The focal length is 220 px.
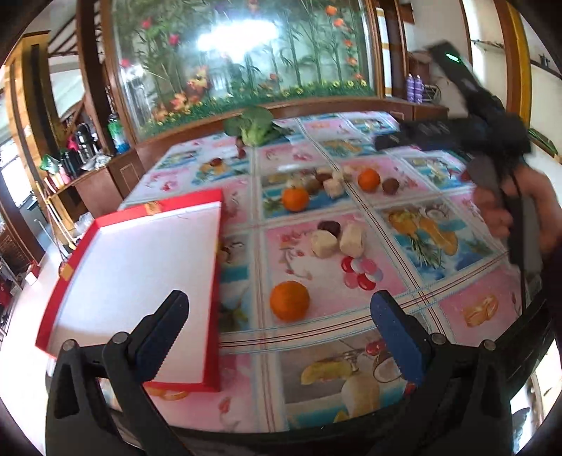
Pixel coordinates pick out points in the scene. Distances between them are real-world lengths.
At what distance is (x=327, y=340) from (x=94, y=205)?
1.84 meters

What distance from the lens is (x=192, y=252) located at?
0.25m

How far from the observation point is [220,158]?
1.612 feet

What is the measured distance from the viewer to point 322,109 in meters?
1.24

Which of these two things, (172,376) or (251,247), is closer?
(172,376)

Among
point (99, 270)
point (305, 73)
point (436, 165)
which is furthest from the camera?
point (305, 73)

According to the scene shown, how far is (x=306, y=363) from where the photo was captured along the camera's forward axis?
0.14 m

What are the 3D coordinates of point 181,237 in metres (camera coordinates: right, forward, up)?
(-0.130, 0.269, -0.009)

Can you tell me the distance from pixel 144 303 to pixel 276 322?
0.14m

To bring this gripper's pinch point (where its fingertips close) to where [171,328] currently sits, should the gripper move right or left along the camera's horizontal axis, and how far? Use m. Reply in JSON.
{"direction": "left", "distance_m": 0.049}

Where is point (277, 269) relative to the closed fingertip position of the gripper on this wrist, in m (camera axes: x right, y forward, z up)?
(-0.001, 0.084, -0.004)

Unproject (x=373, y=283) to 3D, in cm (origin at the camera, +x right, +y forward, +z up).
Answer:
(8.8, 18.2, -4.8)

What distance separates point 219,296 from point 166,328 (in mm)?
121

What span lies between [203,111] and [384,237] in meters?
1.41

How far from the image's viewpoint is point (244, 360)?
0.480 feet

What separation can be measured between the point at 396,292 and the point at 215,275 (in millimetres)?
165

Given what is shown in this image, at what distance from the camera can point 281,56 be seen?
3.506ft

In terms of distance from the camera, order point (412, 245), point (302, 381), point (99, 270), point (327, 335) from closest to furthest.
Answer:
point (302, 381) → point (327, 335) → point (412, 245) → point (99, 270)

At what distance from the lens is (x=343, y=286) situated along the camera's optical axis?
0.19m

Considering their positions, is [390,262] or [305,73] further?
[305,73]

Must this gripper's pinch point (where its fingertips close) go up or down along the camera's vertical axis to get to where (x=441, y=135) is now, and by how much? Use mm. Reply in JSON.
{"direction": "up", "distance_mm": 107}

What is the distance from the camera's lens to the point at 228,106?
4.015 ft

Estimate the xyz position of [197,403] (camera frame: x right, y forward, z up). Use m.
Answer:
(-0.062, 0.118, -0.132)

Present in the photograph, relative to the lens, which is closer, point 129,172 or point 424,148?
point 424,148

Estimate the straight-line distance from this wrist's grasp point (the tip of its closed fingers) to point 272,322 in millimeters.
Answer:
58

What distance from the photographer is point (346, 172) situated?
0.32m

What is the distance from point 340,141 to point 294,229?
32.7cm
